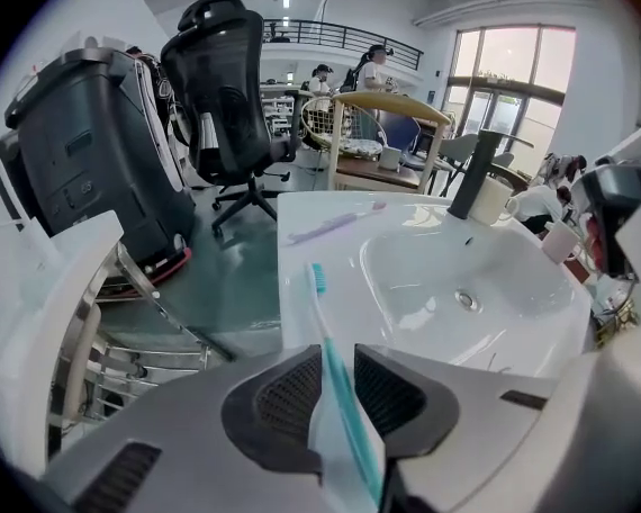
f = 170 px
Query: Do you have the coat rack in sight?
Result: No
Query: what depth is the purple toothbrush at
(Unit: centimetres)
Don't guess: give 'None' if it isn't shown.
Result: 22 centimeters
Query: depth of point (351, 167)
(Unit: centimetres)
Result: 64 centimeters
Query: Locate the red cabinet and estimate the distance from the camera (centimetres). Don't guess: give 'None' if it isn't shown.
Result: None
